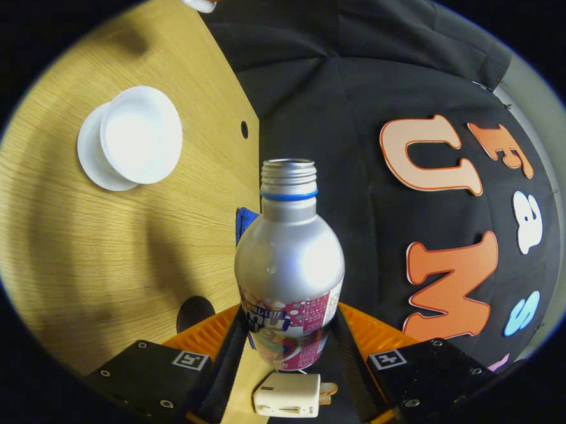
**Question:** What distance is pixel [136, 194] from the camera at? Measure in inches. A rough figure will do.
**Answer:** 6 inches

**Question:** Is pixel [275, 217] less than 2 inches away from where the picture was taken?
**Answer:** No

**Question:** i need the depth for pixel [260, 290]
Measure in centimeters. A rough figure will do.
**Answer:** 9 centimeters

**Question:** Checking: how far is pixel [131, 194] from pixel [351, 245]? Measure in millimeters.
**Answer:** 373 millimeters

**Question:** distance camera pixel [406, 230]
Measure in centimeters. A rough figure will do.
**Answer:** 35 centimeters

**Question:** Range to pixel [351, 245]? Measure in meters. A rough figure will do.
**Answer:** 0.38 meters

